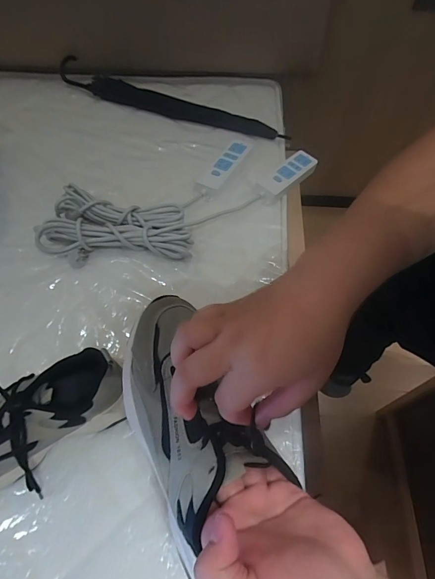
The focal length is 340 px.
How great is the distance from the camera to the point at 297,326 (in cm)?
22.5

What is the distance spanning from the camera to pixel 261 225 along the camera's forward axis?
0.680m

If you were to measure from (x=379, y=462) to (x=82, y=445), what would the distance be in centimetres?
79.8

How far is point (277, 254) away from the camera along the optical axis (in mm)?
649

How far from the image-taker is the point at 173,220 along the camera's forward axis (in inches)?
24.74

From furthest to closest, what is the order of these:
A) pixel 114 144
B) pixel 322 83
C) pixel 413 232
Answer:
pixel 322 83, pixel 114 144, pixel 413 232

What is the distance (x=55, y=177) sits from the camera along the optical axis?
715 millimetres

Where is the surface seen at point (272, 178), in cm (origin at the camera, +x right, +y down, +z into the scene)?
(11.5, -23.4, 71.7)

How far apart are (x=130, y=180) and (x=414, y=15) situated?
762mm

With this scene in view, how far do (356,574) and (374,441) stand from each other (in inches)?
33.46

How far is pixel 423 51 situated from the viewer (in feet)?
2.965

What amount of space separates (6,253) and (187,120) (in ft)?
1.688

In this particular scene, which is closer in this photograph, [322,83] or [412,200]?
[412,200]

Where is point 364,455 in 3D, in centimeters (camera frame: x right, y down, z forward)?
(39.5, 44.7, 91.6)

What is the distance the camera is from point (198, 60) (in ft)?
2.824

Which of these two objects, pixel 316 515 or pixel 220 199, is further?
pixel 220 199

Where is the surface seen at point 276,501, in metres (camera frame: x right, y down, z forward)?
(0.043, 0.154, 0.247)

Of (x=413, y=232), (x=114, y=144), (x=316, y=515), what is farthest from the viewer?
(x=114, y=144)

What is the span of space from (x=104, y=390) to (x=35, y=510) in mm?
171

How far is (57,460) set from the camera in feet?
1.469

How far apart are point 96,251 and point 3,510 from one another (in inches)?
15.71

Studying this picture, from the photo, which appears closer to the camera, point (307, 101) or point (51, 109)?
point (51, 109)

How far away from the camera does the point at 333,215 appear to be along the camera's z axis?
1344 mm
